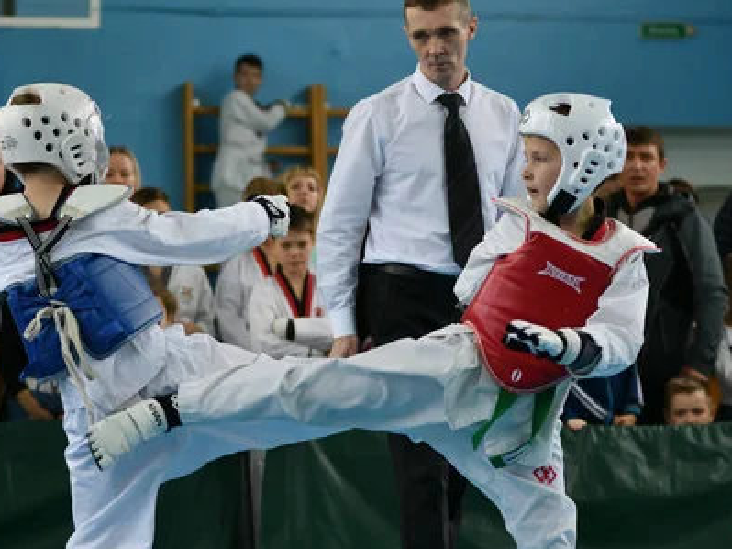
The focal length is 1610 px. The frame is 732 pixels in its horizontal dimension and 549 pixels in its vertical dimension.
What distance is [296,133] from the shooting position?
14816 mm

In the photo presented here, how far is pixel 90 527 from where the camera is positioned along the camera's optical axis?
15.2 feet

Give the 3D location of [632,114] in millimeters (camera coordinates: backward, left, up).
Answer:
(-15452, -2534, 1521)

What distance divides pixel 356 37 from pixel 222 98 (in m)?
1.39

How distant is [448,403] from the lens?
4580 millimetres

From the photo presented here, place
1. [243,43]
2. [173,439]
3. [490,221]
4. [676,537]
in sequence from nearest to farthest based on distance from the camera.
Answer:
[173,439]
[490,221]
[676,537]
[243,43]

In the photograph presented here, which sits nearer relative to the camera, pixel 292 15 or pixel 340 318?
pixel 340 318

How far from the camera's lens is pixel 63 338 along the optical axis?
4.58m

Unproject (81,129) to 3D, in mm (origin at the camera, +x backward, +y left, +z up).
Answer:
(-4684, 827, 422)

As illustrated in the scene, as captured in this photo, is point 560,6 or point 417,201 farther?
point 560,6

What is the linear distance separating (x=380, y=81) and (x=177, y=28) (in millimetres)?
1925

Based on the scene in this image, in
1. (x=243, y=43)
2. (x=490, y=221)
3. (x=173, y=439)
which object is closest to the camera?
(x=173, y=439)

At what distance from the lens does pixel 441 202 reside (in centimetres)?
553

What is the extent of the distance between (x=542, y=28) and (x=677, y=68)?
4.66ft

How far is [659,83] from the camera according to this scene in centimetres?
1554

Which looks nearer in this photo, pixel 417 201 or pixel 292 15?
pixel 417 201

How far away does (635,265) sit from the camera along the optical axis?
4693 millimetres

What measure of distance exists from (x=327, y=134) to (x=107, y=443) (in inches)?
416

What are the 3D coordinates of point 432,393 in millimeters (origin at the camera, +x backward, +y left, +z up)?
(-4623, -189, -341)

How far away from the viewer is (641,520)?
7508 mm

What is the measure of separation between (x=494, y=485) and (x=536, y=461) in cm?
15

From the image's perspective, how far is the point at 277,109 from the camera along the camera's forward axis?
14205 millimetres

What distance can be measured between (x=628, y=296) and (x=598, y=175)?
37 centimetres
